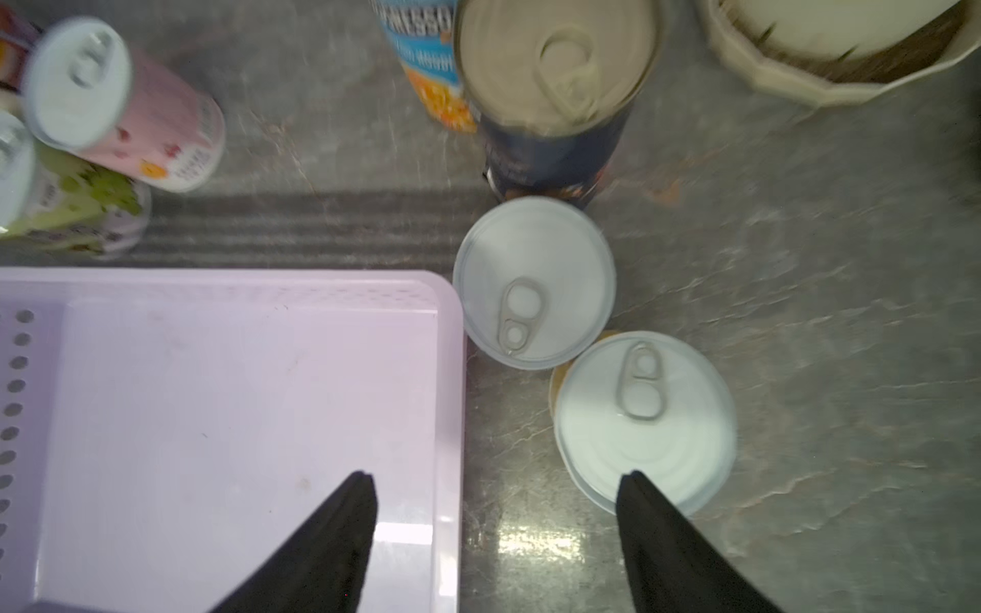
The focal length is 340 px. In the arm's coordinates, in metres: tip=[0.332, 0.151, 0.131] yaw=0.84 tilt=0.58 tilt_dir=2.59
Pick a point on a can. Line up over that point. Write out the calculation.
Can: pixel (110, 107)
Spot straight below the gripper: (516, 408)
Error right in the picture ≈ -0.226 m
Error up in the picture ≈ 0.159 m
Picture right, in the arm's axes = (cos(yaw), sin(yaw)) = (cos(0.84), sin(0.84)) = (0.667, 0.745)
Picture up, in the arm's axes = (-sin(yaw), cos(yaw)) = (-0.745, 0.667)
Move = error right × picture right + error up × picture up = -0.226 × (0.667, 0.745) + 0.159 × (-0.745, 0.667) = (-0.269, -0.062) m
New position = tip + move = (0.332, 0.151) + (-0.269, -0.062) = (0.063, 0.089) m
Distance to move = √((-0.269)² + (-0.062)²) = 0.276 m
Lined up to begin with (within 0.02 m)? 0.276 ≥ 0.02, so no
